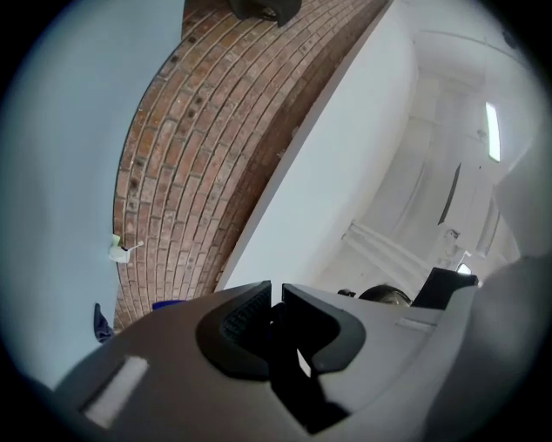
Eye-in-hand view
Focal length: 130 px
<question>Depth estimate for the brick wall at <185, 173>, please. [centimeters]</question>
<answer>~48.2 centimeters.</answer>
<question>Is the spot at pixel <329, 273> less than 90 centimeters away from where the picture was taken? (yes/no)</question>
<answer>No.</answer>
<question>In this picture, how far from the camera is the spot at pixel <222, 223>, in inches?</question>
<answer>~28.2 inches.</answer>
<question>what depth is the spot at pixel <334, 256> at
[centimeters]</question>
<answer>~186.4 centimeters.</answer>
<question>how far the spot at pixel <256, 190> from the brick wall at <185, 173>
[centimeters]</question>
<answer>~37.4 centimeters.</answer>
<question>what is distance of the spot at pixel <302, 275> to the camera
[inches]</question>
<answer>~58.2 inches.</answer>
